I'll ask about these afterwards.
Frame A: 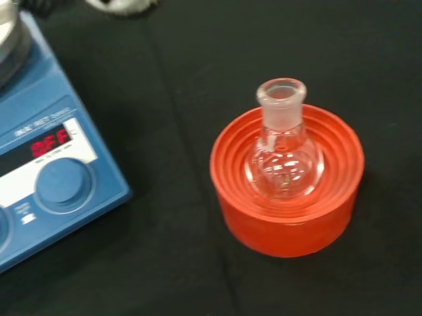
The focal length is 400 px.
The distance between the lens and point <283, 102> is 0.22 metres.
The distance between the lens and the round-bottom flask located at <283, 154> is 0.25 metres.
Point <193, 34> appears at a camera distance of 0.43 metres.
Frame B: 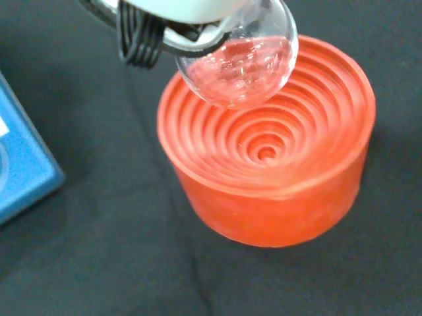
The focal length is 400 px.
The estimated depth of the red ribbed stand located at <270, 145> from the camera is 0.20 metres.
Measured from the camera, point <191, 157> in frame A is 0.33 metres away.
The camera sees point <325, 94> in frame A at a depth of 0.35 metres.
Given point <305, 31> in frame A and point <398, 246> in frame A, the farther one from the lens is point <305, 31> in frame A.
